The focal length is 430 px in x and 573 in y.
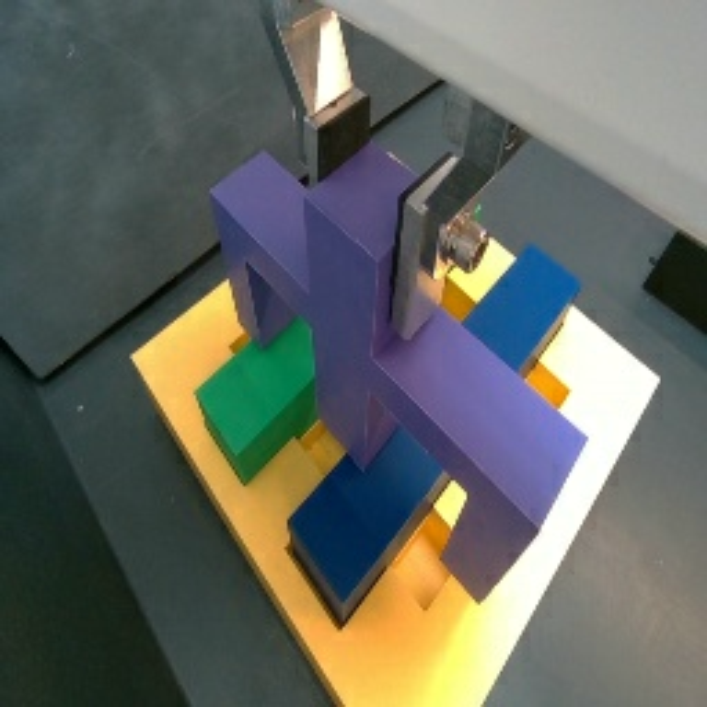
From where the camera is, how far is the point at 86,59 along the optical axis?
12.29 inches

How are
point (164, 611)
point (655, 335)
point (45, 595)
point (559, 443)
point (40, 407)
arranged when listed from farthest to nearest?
point (655, 335), point (40, 407), point (164, 611), point (45, 595), point (559, 443)

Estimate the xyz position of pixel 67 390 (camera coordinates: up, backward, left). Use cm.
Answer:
(-1.9, -31.3, 20.2)

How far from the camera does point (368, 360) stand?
14.7cm

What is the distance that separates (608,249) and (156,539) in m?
0.410

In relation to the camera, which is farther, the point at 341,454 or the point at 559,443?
the point at 341,454

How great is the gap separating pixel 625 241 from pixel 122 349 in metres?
0.441

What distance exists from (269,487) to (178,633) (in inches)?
3.44

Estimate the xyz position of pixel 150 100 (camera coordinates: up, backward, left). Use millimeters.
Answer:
(150, -336, 152)

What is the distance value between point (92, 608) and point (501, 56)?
0.803 ft

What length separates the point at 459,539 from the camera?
16.2cm

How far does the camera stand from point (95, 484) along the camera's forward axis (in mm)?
281

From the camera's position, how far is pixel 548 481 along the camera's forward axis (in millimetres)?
127

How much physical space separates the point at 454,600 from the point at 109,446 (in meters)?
0.235

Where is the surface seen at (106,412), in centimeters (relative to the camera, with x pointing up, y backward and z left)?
(-3.0, -30.5, 17.0)

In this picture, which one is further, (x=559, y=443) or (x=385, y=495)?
(x=385, y=495)

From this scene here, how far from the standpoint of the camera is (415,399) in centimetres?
13.9

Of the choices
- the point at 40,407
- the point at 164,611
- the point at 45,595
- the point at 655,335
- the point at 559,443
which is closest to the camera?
the point at 559,443

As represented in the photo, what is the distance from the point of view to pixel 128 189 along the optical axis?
13.03 inches

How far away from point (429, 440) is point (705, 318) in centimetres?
33.4

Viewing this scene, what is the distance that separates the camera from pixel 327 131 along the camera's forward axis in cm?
12.8

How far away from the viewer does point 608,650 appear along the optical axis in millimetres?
244
